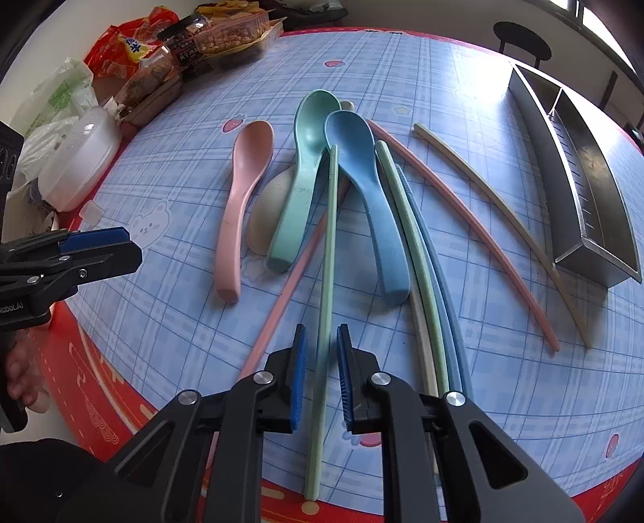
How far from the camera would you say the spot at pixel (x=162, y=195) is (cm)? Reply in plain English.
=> In this image, the depth of the spot at pixel (x=162, y=195) is roughly 20.5 centimetres.
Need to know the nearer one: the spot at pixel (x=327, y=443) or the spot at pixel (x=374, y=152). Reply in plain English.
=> The nearer to the camera, of the spot at pixel (x=327, y=443) and the spot at pixel (x=374, y=152), is the spot at pixel (x=327, y=443).
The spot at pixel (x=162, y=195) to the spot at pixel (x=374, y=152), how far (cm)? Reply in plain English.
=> The actual distance between the spot at pixel (x=162, y=195) and the spot at pixel (x=374, y=152) is close to 20.4 centimetres.
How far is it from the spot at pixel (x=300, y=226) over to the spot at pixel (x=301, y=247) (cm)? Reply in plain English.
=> The vector from the spot at pixel (x=300, y=226) to the spot at pixel (x=301, y=247) has a length of 1.6 centimetres.
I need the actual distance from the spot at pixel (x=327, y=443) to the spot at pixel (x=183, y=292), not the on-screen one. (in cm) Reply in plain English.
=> The distance separating the spot at pixel (x=327, y=443) and the spot at pixel (x=183, y=292) is roughly 13.8 centimetres.
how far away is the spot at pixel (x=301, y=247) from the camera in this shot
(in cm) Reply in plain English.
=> The distance from the camera to the spot at pixel (x=301, y=247) is 15.4 centimetres.
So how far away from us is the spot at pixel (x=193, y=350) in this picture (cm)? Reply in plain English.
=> The spot at pixel (x=193, y=350) has a depth from the camera of 14.3 centimetres.
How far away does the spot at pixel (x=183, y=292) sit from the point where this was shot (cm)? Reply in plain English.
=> The spot at pixel (x=183, y=292) sits 16.0 centimetres from the camera.
